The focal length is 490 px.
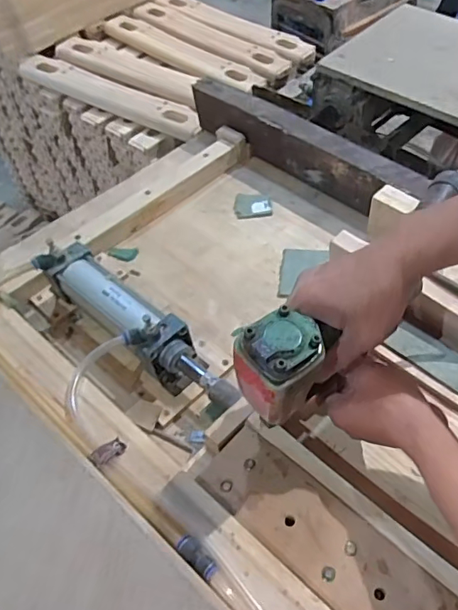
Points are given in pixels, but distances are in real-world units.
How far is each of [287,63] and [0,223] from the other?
1055 mm

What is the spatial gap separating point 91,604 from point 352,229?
61.4cm

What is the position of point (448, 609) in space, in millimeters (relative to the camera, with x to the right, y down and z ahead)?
(184, 256, 368)

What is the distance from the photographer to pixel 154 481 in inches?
18.03

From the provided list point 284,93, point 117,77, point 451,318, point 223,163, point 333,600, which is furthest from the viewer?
point 117,77

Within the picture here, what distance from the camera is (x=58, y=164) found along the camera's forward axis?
4.628ft

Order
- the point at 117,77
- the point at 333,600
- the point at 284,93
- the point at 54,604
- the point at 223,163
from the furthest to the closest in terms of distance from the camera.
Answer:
1. the point at 117,77
2. the point at 284,93
3. the point at 223,163
4. the point at 333,600
5. the point at 54,604

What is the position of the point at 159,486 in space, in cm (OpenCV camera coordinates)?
(-6.4, 17.1, 45.5)

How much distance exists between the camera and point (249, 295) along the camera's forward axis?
0.708 meters

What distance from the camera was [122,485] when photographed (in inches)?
17.87

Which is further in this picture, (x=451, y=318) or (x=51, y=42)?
(x=51, y=42)

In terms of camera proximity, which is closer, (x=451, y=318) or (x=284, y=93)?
(x=451, y=318)

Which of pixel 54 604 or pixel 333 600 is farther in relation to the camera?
pixel 333 600

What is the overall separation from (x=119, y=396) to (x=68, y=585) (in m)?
0.284

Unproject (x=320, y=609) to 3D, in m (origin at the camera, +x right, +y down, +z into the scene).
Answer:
(0.075, 0.252, 0.374)

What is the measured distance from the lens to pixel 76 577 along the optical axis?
13.72 inches

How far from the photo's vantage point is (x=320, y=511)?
0.433 m

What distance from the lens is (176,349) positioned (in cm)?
58.7

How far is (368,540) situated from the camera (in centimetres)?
41.3

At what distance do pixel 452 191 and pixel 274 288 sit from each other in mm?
269

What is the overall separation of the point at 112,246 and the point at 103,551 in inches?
20.61

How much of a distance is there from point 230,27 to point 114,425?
1.078 metres

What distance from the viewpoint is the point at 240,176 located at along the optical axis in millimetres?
878
